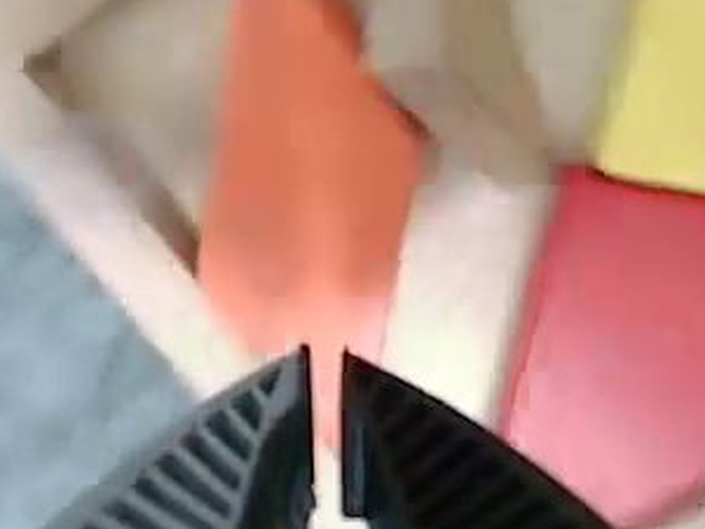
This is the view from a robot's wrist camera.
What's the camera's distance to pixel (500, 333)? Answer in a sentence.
Pixel (500, 333) appears at a camera distance of 13.8 cm.
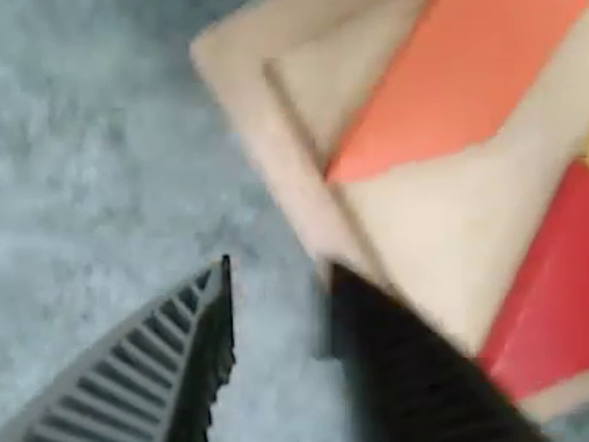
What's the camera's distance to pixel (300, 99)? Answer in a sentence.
Pixel (300, 99) appears at a camera distance of 13.8 cm.
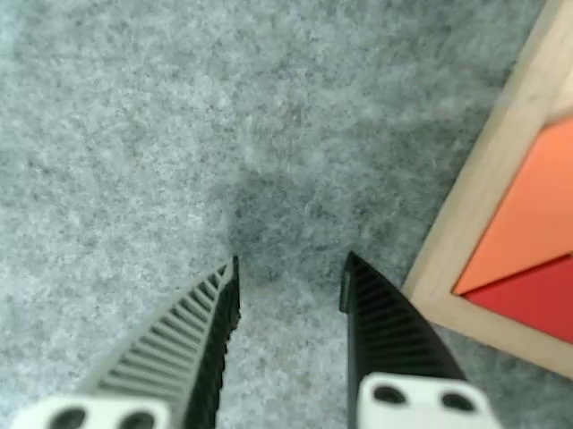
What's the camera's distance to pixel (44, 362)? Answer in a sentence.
Pixel (44, 362) appears at a camera distance of 12.8 cm.
